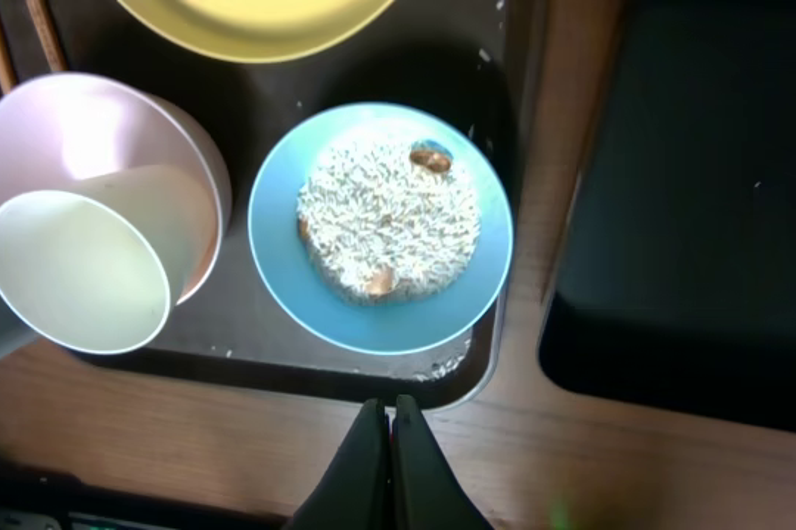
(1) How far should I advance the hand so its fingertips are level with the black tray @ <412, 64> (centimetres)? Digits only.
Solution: 17.3
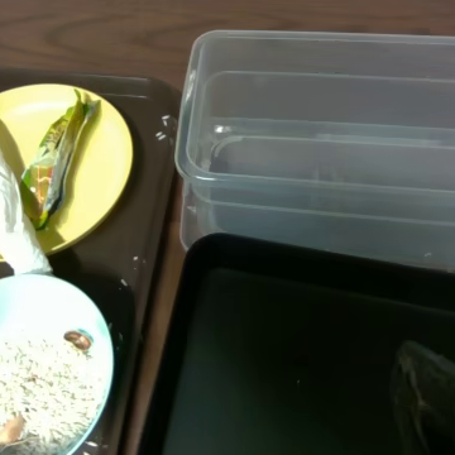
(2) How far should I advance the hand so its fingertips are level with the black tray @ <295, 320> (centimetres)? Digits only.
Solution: 16.6
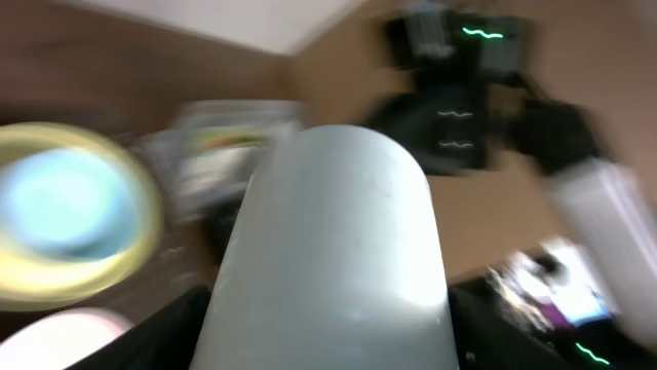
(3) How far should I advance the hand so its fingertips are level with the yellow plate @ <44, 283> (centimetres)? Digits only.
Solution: 16.8
